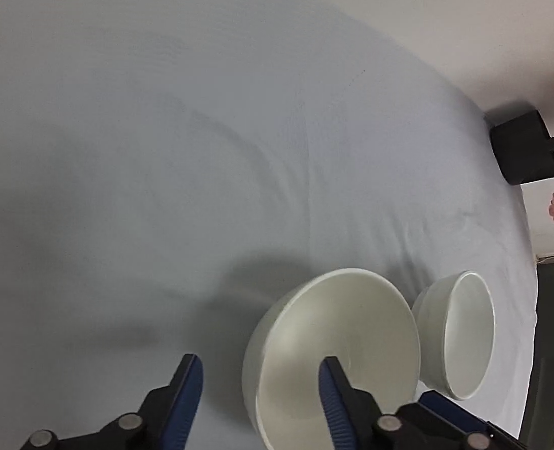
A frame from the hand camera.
What's farther from the viewpoint: the spot at [234, 293] or the spot at [381, 88]?
Answer: spot at [381, 88]
Tell me if the spot at [192, 397] is beyond 20 cm from the camera.
Answer: no
If I'm looking through this camera, how far away is the spot at [224, 78], in centimetres? Just the number.
Answer: 18.5
Looking at this photo, what's the depth of the spot at [85, 449], in centimetres? Just the number.
Answer: 5.4
The spot at [58, 324] — depth, in centimetres? Just the number.
Answer: 11.2
What's the 3D distance the spot at [234, 293] to the spot at [224, 78], in centimetres? Just the number.
Answer: 13.6
Can you measure the spot at [381, 88] to the spot at [58, 324], in centimetres? Just the number.
Answer: 30.9
Find the distance between the spot at [192, 397] and the spot at [85, 449]. Measure in centimetres. Just the number.
Answer: 4.3
